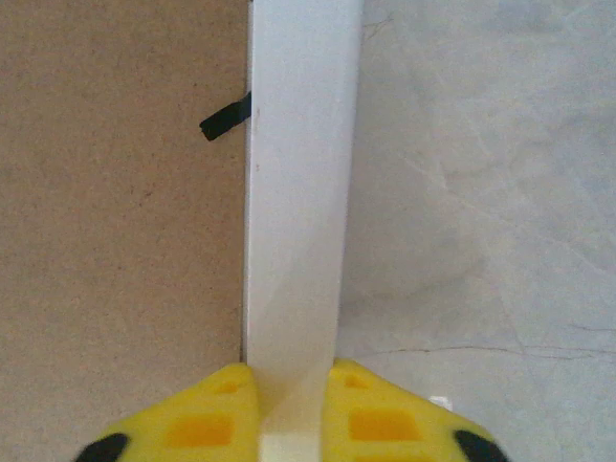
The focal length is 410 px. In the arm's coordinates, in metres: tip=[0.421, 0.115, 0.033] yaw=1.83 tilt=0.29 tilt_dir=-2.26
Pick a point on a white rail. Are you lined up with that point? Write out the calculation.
White rail: pixel (302, 191)
Going straight down, the gripper lands at: (282, 389)
Gap right in the image ≈ 0.004 m
Gap up in the image ≈ 0.046 m
Image right, in the arm's axes = (cos(yaw), sin(yaw)) = (cos(1.83), sin(1.83)) = (-0.256, 0.967)
Image up, in the arm's axes = (-sin(yaw), cos(yaw)) = (-0.967, -0.256)
Move = gap right × image right + gap up × image up = 0.004 × (-0.256, 0.967) + 0.046 × (-0.967, -0.256) = (-0.046, -0.008) m
Target = tip + move = (0.421, 0.115) + (-0.046, -0.008) = (0.375, 0.107) m
Length of the move = √((-0.046)² + (-0.008)²) = 0.047 m
Lined up (within 0.02 m)? 0.047 ≥ 0.02, so no
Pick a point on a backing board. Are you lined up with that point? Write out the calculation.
Backing board: pixel (93, 213)
Going straight down, the gripper lands at: (282, 389)
Gap right in the image ≈ -0.056 m
Gap up in the image ≈ 0.037 m
Image right, in the arm's axes = (cos(yaw), sin(yaw)) = (cos(1.83), sin(1.83)) = (-0.256, 0.967)
Image up, in the arm's axes = (-sin(yaw), cos(yaw)) = (-0.967, -0.256)
Move = gap right × image right + gap up × image up = -0.056 × (-0.256, 0.967) + 0.037 × (-0.967, -0.256) = (-0.021, -0.064) m
Target = tip + move = (0.421, 0.115) + (-0.021, -0.064) = (0.400, 0.051) m
Length of the move = √((-0.021)² + (-0.064)²) = 0.067 m
Lined up (within 0.02 m)? 0.067 ≥ 0.02, so no
